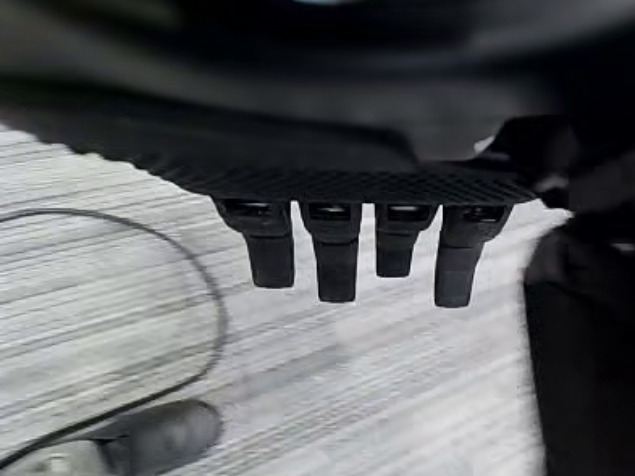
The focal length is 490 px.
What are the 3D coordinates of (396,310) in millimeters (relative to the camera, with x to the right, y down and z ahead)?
(103, 95, 627)

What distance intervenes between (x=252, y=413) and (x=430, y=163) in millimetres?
554

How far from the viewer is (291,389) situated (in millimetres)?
589

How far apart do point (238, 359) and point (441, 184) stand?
1.747ft

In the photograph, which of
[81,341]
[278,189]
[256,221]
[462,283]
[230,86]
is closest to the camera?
[230,86]

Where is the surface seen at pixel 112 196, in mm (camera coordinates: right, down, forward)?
(-219, -45, 594)

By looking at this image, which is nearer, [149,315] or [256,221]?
[256,221]

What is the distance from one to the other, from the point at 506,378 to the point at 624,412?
637 millimetres

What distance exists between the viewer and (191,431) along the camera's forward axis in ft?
1.86

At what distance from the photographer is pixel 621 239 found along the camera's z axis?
0.07m

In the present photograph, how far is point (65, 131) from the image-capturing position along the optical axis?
0.242 ft

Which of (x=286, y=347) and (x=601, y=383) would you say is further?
(x=286, y=347)

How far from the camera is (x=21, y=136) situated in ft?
1.94

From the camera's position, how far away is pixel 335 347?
23.80 inches

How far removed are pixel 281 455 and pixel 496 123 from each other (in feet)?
1.92

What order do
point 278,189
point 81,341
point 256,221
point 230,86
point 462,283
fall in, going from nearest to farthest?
point 230,86
point 278,189
point 256,221
point 462,283
point 81,341

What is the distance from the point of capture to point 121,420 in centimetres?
56.4

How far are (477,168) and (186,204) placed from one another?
555 mm

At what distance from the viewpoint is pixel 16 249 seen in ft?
1.89

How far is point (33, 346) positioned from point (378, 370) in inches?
14.61

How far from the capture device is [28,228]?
57.9cm

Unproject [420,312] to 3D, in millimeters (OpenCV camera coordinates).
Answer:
(137, 99, 633)

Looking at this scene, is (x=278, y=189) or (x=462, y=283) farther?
(x=462, y=283)
